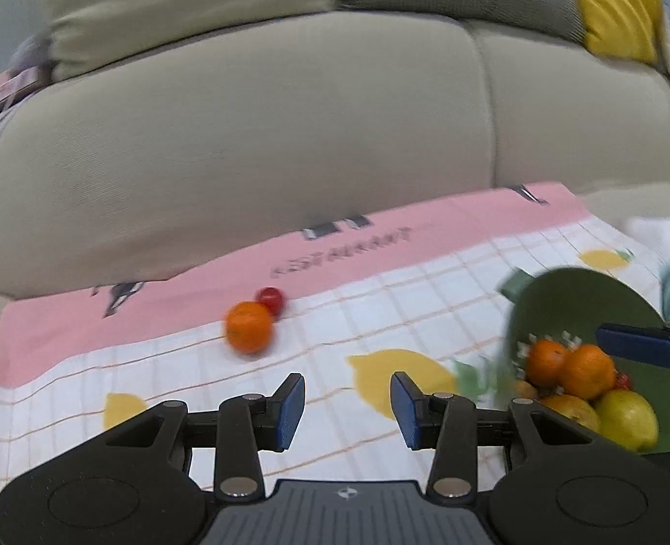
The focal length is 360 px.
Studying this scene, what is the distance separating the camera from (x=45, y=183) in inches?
13.49

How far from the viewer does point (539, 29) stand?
0.456 metres

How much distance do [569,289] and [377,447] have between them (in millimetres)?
212

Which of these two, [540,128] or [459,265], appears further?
[540,128]

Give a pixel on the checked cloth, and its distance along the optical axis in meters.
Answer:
(199, 374), 0.303 meters

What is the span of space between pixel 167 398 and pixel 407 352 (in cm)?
21.7

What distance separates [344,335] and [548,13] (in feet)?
2.066

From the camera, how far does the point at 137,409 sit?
0.273m

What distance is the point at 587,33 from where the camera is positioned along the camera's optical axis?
462mm

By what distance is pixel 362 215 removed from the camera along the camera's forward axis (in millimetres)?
472

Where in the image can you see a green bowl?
(584, 301)

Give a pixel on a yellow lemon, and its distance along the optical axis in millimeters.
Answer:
(630, 418), 190 millimeters

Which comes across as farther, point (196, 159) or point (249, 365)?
point (196, 159)

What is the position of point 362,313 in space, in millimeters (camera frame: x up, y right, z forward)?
(-39, 26, 343)

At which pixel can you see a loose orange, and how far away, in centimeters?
(249, 328), 30.4 centimeters

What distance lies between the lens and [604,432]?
0.202 meters

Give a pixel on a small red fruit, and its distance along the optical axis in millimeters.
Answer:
(272,301), 338 millimeters

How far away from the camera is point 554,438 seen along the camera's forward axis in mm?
74

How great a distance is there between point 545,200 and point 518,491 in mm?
512

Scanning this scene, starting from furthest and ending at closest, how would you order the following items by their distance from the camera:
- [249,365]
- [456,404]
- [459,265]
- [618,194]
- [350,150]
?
1. [618,194]
2. [350,150]
3. [459,265]
4. [249,365]
5. [456,404]

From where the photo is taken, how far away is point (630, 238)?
38.5 centimetres

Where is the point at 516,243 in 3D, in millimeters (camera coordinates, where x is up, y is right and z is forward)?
(38, 221, 406)
